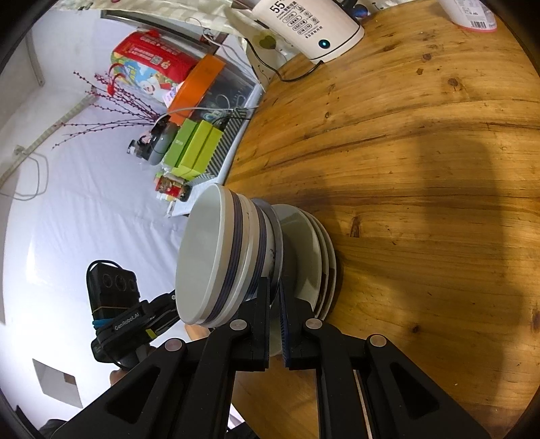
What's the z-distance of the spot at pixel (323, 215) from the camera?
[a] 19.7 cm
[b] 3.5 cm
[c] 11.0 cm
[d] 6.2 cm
[a]
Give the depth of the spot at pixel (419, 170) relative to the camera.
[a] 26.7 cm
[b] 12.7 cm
[b]
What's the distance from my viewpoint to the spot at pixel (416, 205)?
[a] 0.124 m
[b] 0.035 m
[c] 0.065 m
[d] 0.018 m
[a]
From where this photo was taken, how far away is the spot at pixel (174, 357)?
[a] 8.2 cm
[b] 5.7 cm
[b]
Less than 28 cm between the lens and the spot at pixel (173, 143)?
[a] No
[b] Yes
[a]
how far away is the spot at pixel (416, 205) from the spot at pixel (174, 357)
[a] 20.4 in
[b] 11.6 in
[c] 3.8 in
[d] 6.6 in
[d]
